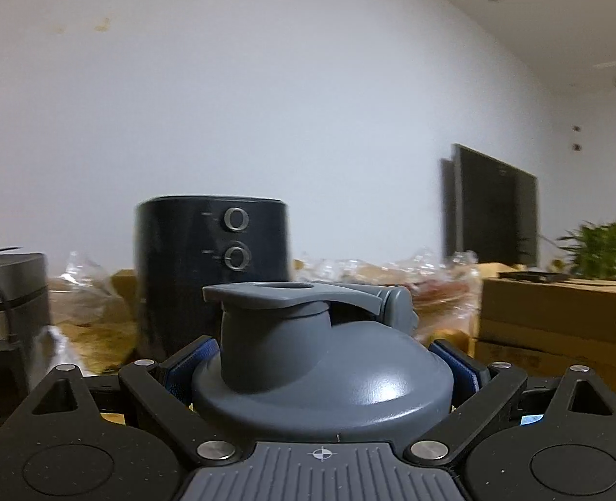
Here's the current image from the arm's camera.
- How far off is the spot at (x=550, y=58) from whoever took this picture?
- Close to 77.0 inches.
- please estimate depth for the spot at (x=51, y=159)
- 27.8 inches or so.
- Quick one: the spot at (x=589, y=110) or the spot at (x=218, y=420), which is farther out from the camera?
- The spot at (x=589, y=110) is the farther one.
